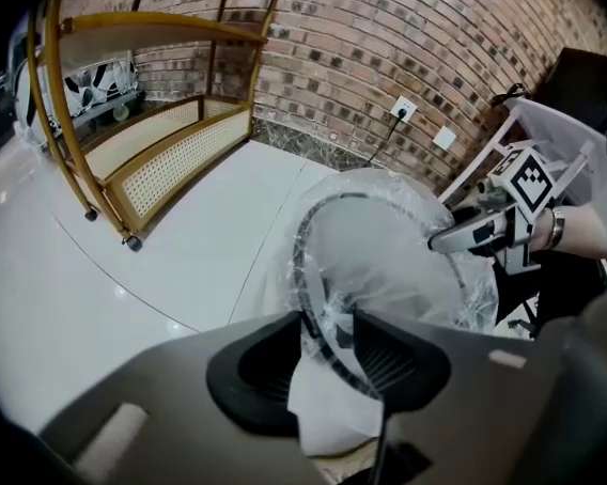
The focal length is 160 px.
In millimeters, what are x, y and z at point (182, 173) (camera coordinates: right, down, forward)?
(-348, -189, 387)

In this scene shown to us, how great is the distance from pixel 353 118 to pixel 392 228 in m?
0.67

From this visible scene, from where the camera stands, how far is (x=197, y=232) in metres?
0.40

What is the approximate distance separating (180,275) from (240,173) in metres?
0.41

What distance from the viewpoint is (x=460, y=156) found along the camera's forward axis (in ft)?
1.68

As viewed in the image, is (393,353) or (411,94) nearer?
(393,353)

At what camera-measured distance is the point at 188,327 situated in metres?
0.28

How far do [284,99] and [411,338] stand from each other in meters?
0.84

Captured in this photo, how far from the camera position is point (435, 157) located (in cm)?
57.0

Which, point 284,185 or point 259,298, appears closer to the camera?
point 259,298

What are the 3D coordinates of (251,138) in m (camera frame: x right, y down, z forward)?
(-0.273, -0.521, 0.720)

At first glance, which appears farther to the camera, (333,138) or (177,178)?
(333,138)

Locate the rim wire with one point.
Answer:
[304,236]

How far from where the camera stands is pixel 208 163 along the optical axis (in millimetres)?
484

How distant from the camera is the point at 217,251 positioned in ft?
1.26

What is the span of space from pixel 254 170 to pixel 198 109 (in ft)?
1.52

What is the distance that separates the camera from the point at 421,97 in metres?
0.40

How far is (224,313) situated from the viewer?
1.033 feet
